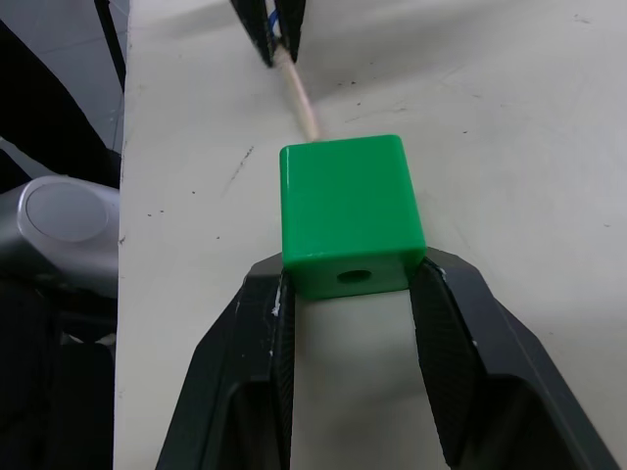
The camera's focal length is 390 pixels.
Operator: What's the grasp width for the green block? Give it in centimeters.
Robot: About 2.8 cm.
